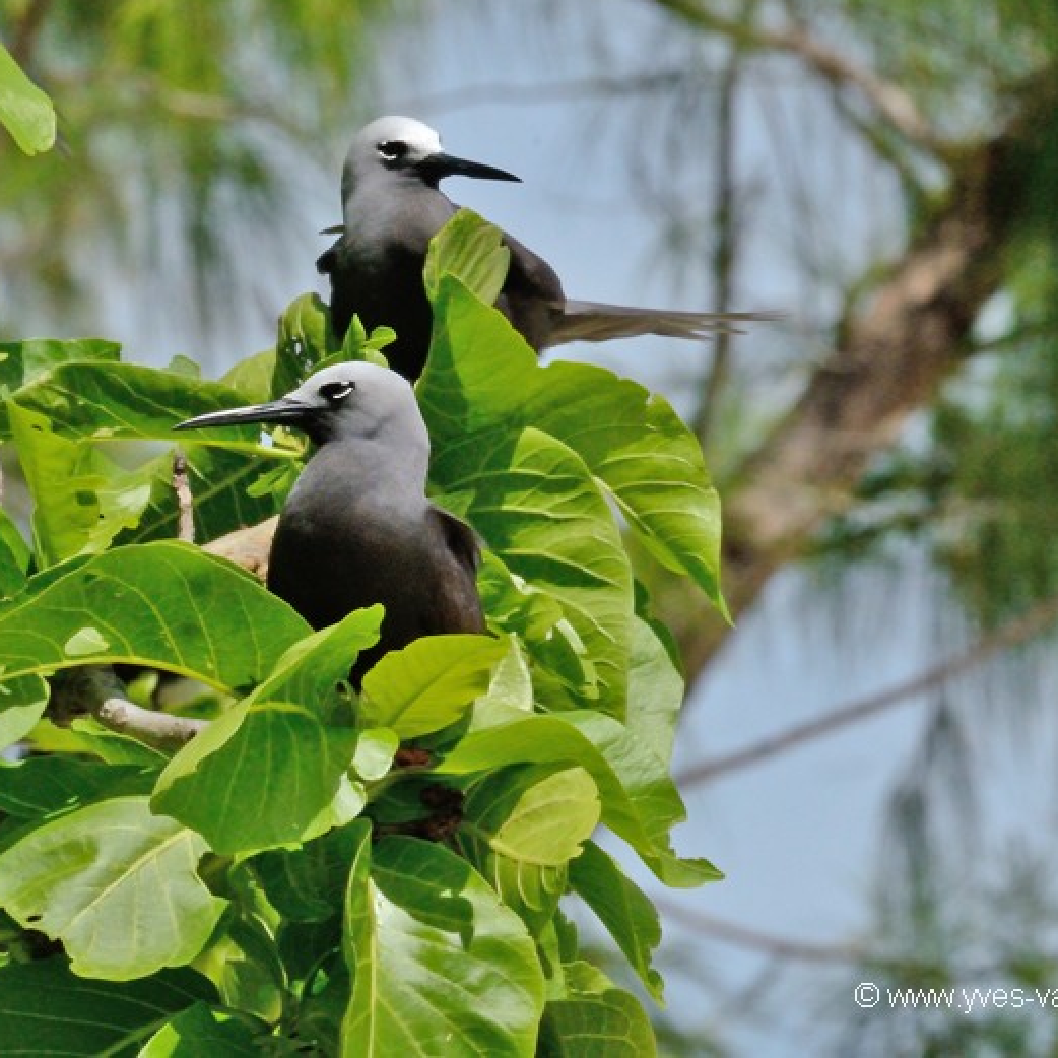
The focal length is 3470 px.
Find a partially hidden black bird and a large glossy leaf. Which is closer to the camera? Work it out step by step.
Partially hidden black bird: pixel (407, 234), depth ≈ 153.0 cm
Large glossy leaf: pixel (133, 620), depth ≈ 127.3 cm
Comparison: 127.3 < 153.0
Answer: large glossy leaf
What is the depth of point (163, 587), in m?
1.265
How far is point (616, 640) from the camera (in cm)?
136.9
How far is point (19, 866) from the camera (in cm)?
126.3
